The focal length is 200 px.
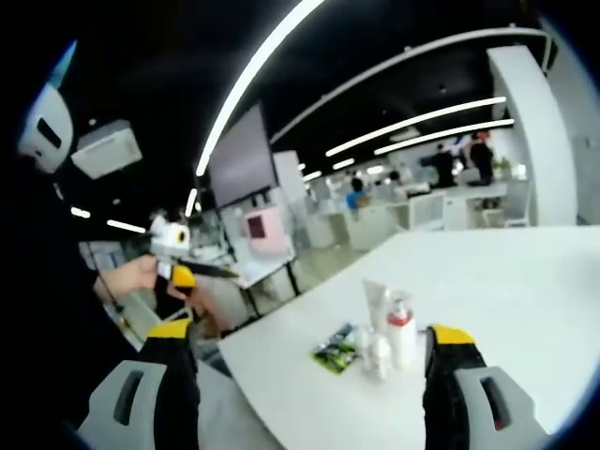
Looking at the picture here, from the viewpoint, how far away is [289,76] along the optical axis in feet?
7.026

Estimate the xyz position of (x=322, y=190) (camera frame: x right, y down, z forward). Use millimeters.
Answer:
(299, -1222, 5345)

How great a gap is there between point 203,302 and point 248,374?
4.676 ft

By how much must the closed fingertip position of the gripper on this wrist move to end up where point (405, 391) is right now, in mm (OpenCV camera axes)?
(154, 220, 115)

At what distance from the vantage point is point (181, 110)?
1.871 metres

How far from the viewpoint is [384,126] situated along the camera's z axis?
166.68 inches

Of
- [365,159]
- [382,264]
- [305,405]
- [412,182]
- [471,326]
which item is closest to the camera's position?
[305,405]

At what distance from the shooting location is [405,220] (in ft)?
8.065

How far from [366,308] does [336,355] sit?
19.9 centimetres

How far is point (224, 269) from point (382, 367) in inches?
14.37

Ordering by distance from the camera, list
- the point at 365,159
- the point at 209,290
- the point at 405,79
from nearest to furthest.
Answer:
the point at 209,290
the point at 405,79
the point at 365,159

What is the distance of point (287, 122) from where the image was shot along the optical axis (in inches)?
137.25

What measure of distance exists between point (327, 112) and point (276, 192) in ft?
6.875

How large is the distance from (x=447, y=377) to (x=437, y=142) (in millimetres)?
5467

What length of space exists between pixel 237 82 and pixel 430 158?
182.77 inches

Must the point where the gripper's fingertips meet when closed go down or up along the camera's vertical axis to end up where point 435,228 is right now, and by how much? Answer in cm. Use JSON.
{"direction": "up", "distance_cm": 12.9}

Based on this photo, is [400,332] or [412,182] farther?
[412,182]

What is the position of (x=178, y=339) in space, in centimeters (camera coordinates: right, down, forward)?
(-6.1, 4.8, 6.7)

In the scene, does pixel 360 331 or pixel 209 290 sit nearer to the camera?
pixel 360 331

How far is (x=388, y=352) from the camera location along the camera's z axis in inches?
10.81

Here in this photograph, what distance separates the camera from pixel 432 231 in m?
1.727

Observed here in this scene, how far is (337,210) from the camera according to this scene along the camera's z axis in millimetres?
3392

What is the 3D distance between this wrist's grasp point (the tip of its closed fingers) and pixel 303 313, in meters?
0.542

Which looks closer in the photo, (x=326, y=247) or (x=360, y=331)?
(x=360, y=331)

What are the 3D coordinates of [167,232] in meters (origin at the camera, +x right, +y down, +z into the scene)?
(-0.283, -0.007, 0.315)

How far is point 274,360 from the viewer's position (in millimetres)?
429

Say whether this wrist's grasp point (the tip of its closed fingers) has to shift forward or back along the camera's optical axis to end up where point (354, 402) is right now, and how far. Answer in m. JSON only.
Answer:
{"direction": "forward", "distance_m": 0.129}
